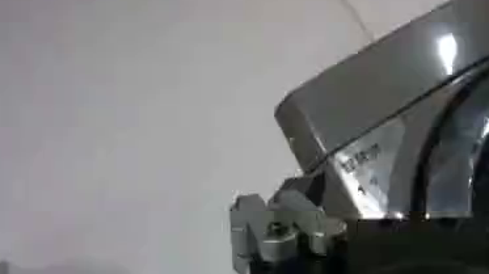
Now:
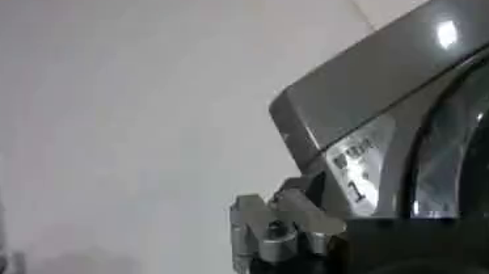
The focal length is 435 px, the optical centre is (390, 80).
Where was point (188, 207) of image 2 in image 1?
[181, 216]
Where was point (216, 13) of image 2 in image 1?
[217, 20]
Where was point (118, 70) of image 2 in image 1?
[115, 75]
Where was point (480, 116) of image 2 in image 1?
out of view
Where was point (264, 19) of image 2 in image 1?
[264, 27]
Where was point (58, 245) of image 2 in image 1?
[45, 254]
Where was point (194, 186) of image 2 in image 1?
[189, 195]
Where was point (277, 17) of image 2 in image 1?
[277, 25]
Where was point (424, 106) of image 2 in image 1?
[433, 112]
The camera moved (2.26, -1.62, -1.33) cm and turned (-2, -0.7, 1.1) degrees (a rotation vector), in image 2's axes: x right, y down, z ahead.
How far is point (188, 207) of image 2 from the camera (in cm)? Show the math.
In image 1: (181, 216)
Lens distortion: small
With the camera's turn undone = (181, 216) rotated by (2, 0.7, -1.1) degrees = (192, 203)
Disparity in x = 192 - 188 = 4 px, too small to triangulate
Depth ≈ 149.4 cm
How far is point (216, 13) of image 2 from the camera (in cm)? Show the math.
In image 1: (217, 20)
Lens distortion: small
With the camera's turn undone = (217, 20) rotated by (2, 0.7, -1.1) degrees = (221, 8)
Disparity in x = 221 - 216 = 5 px, too small to triangulate
Depth ≈ 184.0 cm
